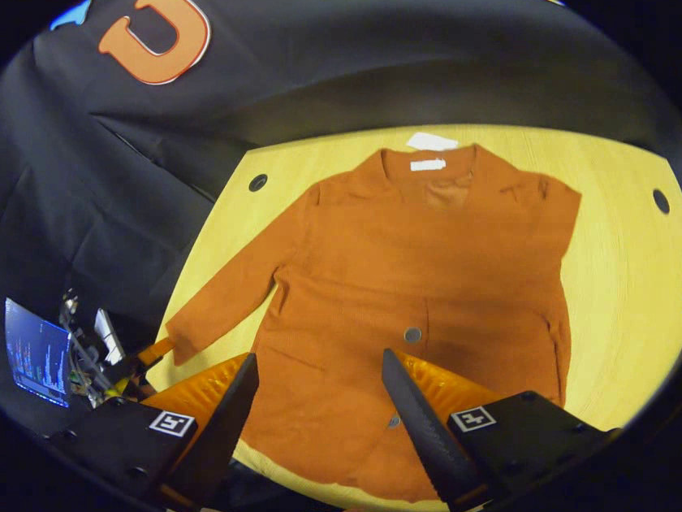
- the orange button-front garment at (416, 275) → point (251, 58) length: 17 inches
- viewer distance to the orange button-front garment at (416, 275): 12 inches
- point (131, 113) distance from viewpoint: 16 inches
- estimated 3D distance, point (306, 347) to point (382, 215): 10 inches
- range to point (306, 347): 14 inches
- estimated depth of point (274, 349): 14 inches
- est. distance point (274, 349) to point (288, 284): 5 inches
